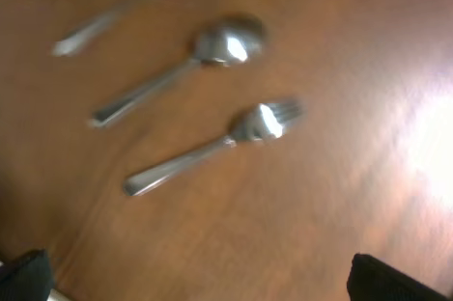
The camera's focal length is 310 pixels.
Imagine wiping the image blank with a sideways stroke beginning at the left border. Does the slim metal handle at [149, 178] vanish ahead of the centre point? -> yes
If this photo were printed as a transparency, would the slim metal handle appear on the right or left when viewed face-up? -> left
